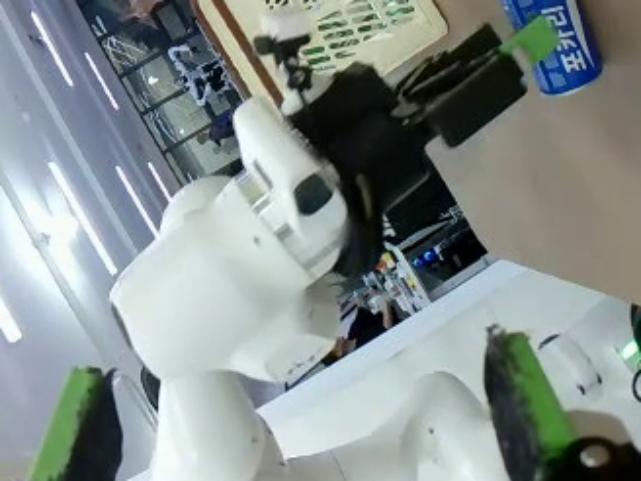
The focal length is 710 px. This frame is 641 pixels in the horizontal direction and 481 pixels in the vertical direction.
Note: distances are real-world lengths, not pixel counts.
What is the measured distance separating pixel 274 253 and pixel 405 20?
409 millimetres

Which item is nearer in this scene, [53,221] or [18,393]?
[18,393]

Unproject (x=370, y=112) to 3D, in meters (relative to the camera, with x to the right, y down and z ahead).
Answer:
(0.031, -0.080, 0.430)

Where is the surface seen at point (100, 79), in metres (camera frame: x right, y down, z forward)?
(-1.885, -1.356, 5.641)

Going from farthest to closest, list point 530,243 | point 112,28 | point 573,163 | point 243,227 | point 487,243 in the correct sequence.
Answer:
point 112,28, point 487,243, point 530,243, point 573,163, point 243,227

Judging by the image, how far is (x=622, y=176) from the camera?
561 millimetres

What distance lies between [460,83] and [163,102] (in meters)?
5.689

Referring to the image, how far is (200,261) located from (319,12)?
38.5cm

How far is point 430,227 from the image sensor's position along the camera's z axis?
3.816 meters

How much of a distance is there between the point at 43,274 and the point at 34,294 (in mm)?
336

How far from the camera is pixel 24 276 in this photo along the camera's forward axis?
388.1cm

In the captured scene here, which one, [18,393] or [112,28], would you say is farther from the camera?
[112,28]

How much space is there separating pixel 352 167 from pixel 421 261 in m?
3.513

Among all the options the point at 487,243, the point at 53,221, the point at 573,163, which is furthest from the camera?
the point at 53,221

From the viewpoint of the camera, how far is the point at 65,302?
171.14 inches

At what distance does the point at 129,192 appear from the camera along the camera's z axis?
5.741 m

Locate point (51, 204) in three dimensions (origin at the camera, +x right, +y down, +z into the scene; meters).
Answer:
(-1.994, -0.241, 4.913)

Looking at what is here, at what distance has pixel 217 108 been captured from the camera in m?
5.914

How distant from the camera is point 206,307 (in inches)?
16.88

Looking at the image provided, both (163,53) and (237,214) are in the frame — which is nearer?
(237,214)

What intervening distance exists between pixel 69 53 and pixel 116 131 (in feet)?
2.592

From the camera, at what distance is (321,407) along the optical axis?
6.623 feet

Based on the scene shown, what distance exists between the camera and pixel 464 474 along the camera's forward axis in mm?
878
